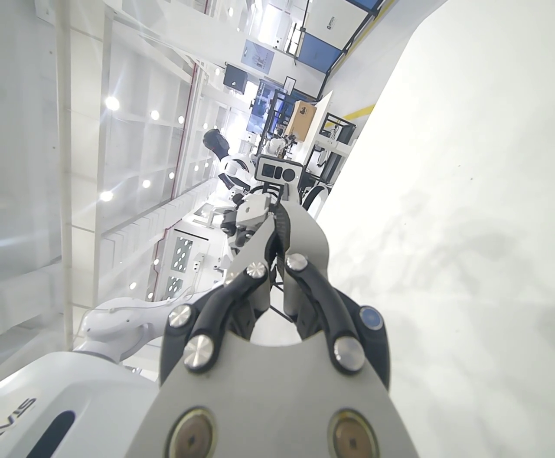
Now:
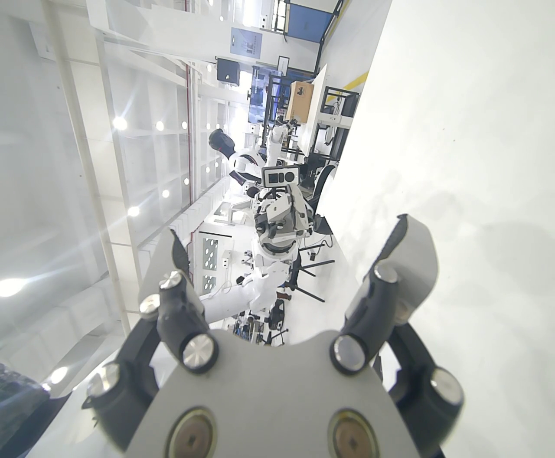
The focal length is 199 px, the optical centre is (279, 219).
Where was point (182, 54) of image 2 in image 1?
[193, 52]
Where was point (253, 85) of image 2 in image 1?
[258, 97]
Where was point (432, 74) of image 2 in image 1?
[447, 111]
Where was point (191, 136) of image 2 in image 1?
[186, 132]
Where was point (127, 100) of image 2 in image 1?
[125, 82]
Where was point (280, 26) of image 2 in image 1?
[292, 50]
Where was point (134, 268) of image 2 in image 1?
[93, 258]
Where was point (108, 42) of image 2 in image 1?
[117, 22]
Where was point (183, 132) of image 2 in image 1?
[178, 127]
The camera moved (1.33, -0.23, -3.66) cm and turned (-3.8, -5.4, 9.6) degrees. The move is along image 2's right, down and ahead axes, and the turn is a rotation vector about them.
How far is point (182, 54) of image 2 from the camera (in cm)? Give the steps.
Same point in image 1: (193, 52)
Lens distortion: small
Corrected for the turn = (193, 52) rotated by (3.8, 5.4, -9.6) degrees = (183, 52)
Parallax in y = 52 - 54 = -2 px, too small to triangulate
Depth ≈ 343.8 cm
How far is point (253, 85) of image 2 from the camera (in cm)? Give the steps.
Same point in image 1: (258, 97)
Lens distortion: small
Corrected for the turn = (258, 97) rotated by (3.8, 5.4, -9.6) degrees = (254, 83)
Parallax in y = 83 - 85 = -2 px, too small to triangulate
Depth ≈ 441.5 cm
